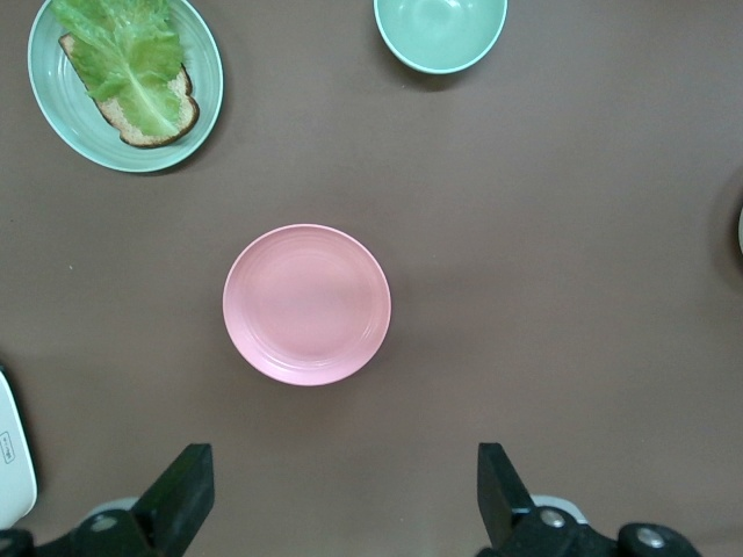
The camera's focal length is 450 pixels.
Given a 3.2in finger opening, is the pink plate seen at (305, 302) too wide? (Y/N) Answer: Y
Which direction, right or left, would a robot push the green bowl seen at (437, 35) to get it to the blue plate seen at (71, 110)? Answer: left
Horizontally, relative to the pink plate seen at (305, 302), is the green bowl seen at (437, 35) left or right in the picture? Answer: right
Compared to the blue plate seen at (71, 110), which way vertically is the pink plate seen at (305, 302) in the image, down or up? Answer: down
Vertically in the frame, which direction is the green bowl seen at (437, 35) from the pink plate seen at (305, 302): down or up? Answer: up
